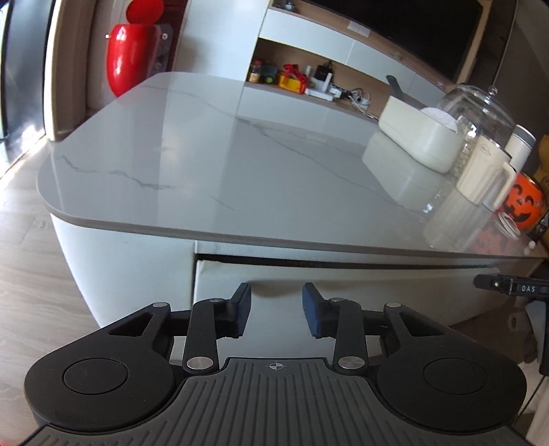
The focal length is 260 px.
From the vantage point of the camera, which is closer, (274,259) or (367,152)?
(274,259)

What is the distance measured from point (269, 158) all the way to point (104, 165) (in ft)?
0.53

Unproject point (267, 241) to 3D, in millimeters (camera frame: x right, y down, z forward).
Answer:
(-5, 9, 170)

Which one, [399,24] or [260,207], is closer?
[260,207]

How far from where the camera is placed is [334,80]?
1733 millimetres

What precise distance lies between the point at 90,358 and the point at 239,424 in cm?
4.6

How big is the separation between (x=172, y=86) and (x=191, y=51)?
1.10 metres

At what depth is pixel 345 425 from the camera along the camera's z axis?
4.0 centimetres

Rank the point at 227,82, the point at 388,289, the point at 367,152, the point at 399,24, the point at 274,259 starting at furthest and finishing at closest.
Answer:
the point at 399,24 → the point at 227,82 → the point at 367,152 → the point at 388,289 → the point at 274,259

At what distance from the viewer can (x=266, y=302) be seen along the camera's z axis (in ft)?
0.62

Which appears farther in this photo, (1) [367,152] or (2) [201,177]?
(1) [367,152]

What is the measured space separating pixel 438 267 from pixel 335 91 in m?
1.86

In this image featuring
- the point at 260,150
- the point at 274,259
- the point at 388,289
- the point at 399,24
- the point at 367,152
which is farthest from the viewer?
the point at 399,24

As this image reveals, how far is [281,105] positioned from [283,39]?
1.14 m

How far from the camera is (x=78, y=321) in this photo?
40.0 centimetres

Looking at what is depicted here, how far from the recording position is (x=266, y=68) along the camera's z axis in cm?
144.5

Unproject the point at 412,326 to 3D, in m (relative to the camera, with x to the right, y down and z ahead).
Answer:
(0.049, 0.035, 0.077)

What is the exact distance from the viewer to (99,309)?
0.673 ft

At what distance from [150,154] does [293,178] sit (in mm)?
135

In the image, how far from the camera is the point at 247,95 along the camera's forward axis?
471 millimetres

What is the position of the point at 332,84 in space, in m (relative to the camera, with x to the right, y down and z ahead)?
(0.443, -1.083, 1.722)

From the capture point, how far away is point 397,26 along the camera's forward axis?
126.2 centimetres

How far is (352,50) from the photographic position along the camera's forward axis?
1303 mm
